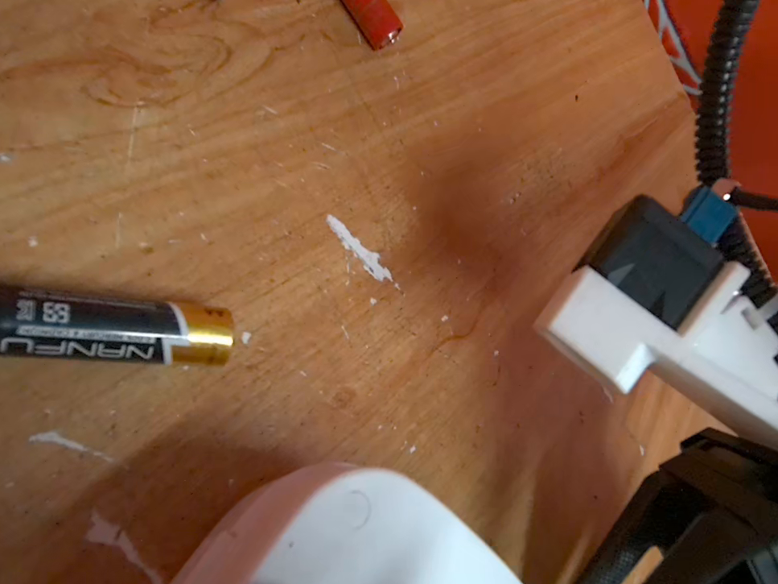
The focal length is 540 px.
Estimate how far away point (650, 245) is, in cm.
15.7
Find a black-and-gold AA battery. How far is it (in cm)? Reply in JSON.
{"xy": [23, 320], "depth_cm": 10.5}
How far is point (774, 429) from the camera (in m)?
0.151
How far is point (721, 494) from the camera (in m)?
0.163
